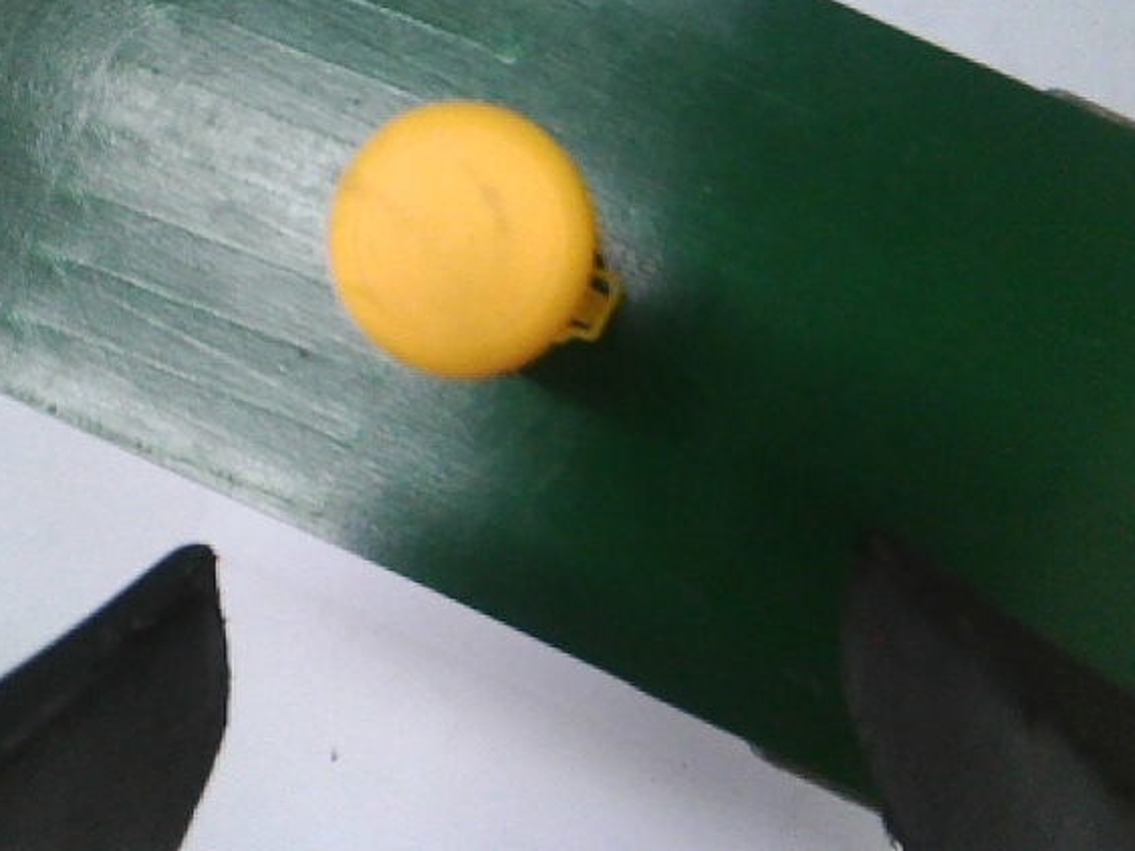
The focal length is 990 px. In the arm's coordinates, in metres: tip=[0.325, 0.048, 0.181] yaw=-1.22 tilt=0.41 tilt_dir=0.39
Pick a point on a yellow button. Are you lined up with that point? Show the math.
Yellow button: at (468, 267)
Spot straight below the gripper: (561, 517)
Error right in the image: about -0.008 m
Error up in the image: about 0.039 m
Image right, in the arm's axes = (cos(yaw), sin(yaw)) = (cos(-1.22), sin(-1.22)) = (0.344, -0.939)
Image up, in the arm's axes = (-sin(yaw), cos(yaw)) = (0.939, 0.344)
Move = error right * image right + error up * image up = -0.008 * (0.344, -0.939) + 0.039 * (0.939, 0.344) = (0.034, 0.021) m
Goal = tip + move = (0.325, 0.048) + (0.034, 0.021) = (0.359, 0.069) m
Length of the move = sqrt(0.034^2 + 0.021^2) = 0.040 m
Lined up (within 0.02 m)? 0.040 >= 0.02, so no
